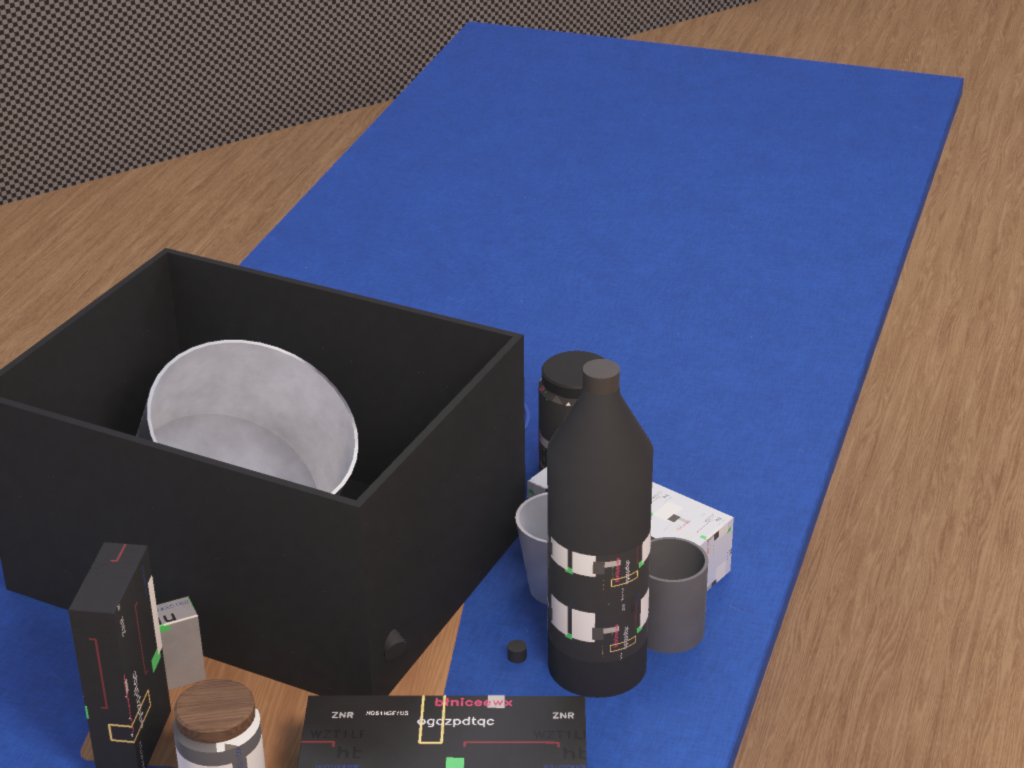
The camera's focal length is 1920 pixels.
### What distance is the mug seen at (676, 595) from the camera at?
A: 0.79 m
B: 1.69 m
B

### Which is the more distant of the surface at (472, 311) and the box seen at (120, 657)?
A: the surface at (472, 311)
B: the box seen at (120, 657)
A

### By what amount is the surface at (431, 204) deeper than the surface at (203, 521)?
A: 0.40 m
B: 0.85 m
B

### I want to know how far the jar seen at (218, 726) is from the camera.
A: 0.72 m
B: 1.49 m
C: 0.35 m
B

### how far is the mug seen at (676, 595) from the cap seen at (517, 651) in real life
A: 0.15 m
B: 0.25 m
A

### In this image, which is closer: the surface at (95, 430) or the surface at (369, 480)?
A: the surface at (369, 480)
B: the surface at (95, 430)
B

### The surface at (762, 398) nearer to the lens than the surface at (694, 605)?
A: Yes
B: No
B

